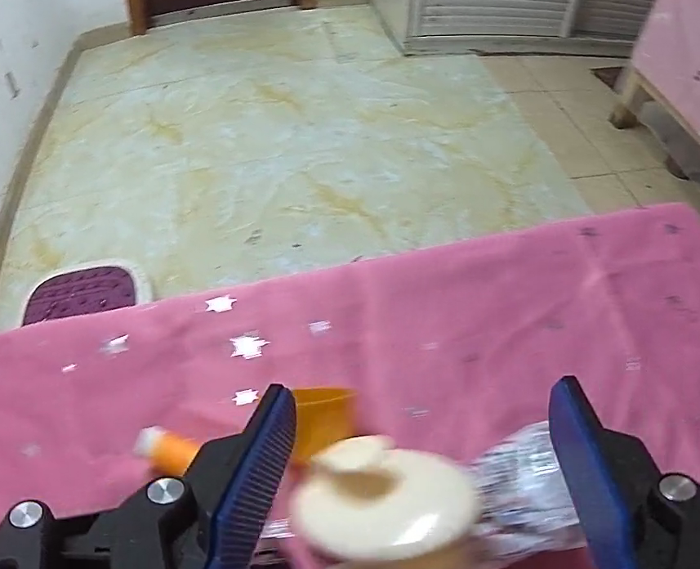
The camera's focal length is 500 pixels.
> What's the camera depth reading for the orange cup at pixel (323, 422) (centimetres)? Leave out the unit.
20.2
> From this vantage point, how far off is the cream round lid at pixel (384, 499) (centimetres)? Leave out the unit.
16.8
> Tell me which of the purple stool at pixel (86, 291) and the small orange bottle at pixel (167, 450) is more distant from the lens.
purple stool
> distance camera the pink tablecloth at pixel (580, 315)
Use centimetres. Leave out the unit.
26.0
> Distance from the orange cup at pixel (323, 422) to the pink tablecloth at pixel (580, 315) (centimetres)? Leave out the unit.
15.7
